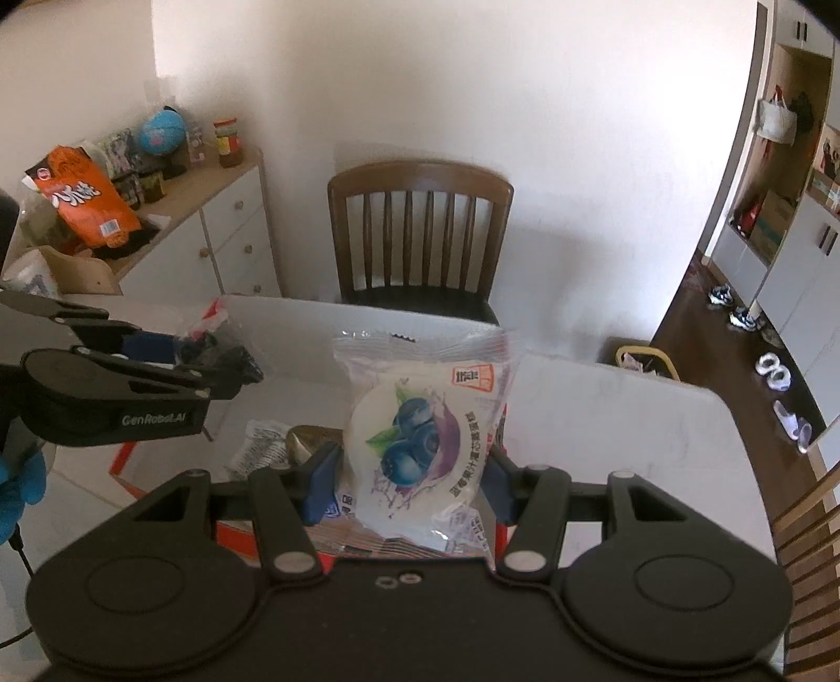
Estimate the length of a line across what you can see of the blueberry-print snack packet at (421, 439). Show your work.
True size ≈ 5.0 cm
Edges: (344, 441), (492, 438)
Apparent size = √((492 − 344)² + (441 − 438)²) = 148 px
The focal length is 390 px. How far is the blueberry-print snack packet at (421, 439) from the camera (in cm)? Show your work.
Depth = focal length × true size ÷ apparent size = 390 × 5.0 ÷ 148 = 13.2 cm
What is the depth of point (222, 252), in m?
0.853
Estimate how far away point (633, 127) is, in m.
0.720
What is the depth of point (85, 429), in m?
0.097
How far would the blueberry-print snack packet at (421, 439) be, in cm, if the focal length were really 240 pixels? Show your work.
Depth = focal length × true size ÷ apparent size = 240 × 5.0 ÷ 148 = 8.1 cm
